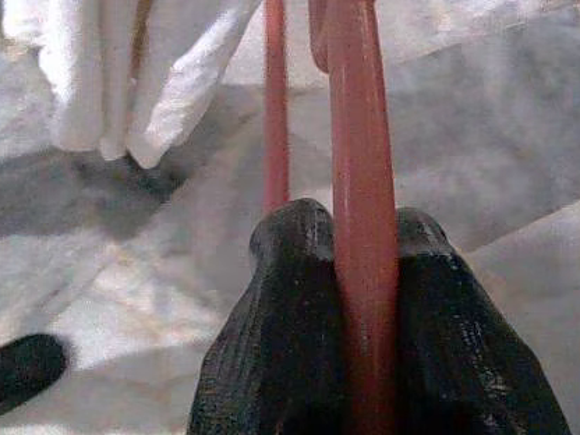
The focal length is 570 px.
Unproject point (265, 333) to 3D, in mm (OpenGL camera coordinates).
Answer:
(-3, -13, -62)

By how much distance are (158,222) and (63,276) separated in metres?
0.126

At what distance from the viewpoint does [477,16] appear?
887 millimetres

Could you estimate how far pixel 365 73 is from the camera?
0.259 ft

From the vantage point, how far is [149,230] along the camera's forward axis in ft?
2.306

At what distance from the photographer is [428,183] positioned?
2.675 ft

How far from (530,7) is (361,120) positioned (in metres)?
0.982

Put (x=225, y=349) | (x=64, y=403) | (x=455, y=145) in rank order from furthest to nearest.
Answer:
(x=455, y=145)
(x=64, y=403)
(x=225, y=349)

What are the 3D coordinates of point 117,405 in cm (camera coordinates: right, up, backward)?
(-20.0, -21.9, -66.5)

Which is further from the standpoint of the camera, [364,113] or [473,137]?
[473,137]

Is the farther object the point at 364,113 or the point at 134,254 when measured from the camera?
the point at 134,254

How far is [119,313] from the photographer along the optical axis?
2.228 ft

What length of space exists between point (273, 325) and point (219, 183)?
681 mm

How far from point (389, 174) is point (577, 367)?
894mm

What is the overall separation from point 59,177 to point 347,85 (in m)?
0.673

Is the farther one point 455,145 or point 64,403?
point 455,145

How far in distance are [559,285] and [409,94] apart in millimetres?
368

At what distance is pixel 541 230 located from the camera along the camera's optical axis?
0.848 metres

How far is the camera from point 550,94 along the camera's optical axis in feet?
2.933

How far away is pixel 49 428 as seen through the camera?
64.7 centimetres

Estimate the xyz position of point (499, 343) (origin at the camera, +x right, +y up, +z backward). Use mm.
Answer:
(23, -14, -62)

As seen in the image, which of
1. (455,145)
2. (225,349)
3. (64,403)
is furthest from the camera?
(455,145)

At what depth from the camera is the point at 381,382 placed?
0.064 metres
